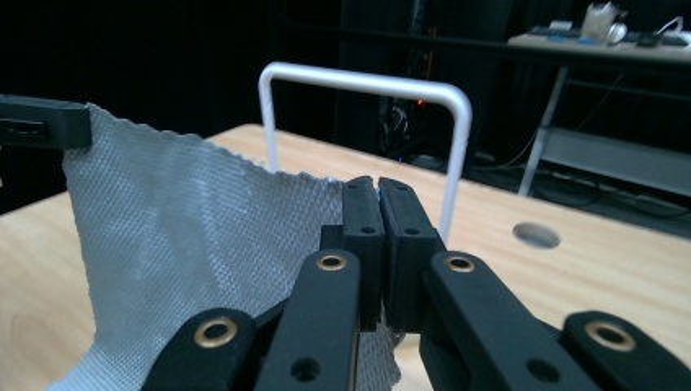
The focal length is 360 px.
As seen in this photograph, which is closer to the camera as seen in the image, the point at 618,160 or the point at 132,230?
the point at 132,230

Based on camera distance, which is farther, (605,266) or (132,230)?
(605,266)

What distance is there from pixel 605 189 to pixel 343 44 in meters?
1.437

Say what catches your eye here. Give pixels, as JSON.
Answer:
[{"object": "cloth", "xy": [188, 237]}, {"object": "rack", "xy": [367, 87]}]

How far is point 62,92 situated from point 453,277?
1130 mm

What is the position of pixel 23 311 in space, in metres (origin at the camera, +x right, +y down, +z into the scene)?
(-0.279, 0.102, 0.306)

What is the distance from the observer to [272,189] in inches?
5.85

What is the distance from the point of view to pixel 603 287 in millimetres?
333

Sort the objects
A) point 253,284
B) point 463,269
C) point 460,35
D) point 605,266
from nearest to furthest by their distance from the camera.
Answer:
point 463,269
point 253,284
point 605,266
point 460,35

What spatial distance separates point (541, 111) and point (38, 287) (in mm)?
1932

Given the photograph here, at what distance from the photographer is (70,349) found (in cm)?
27.2

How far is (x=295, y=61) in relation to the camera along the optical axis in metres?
1.528

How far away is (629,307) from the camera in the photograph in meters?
0.313

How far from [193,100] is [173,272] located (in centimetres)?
114.2

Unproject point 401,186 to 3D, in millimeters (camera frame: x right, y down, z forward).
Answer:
(16, -3, 103)

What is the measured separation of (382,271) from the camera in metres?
0.082

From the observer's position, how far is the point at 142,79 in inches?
40.81

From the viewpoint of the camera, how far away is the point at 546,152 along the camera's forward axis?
1481 mm
